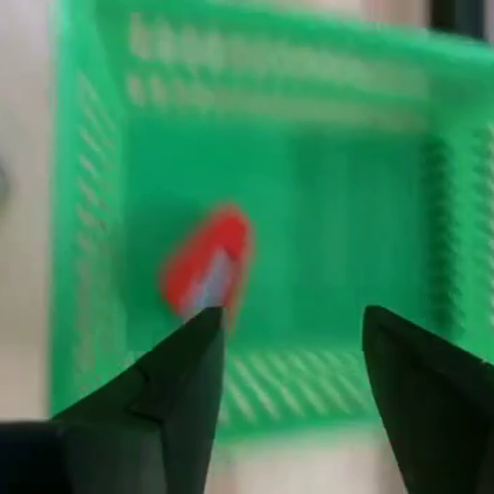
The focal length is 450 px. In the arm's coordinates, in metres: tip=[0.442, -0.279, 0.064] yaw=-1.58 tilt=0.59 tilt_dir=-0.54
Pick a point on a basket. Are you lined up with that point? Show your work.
Basket: pixel (469, 275)
Spot straight below the gripper: (234, 319)
Gap right in the picture ≈ 0.084 m
Gap up in the picture ≈ 0.016 m
Picture right, in the arm's axes = (cos(yaw), sin(yaw)) = (cos(-1.58), sin(-1.58)) = (-0.009, -1.000)
Picture up, in the arm's axes = (-sin(yaw), cos(yaw)) = (1.000, -0.009)
Move = gap right · picture right + gap up · picture up = 0.084 · (-0.009, -1.000) + 0.016 · (1.000, -0.009) = (0.015, -0.084) m
New position = tip + move = (0.442, -0.279) + (0.015, -0.084) = (0.457, -0.363) m
Length of the move = √(0.015² + (-0.084)²) = 0.085 m
Lined up (within 0.02 m)? 0.085 ≥ 0.02, so no
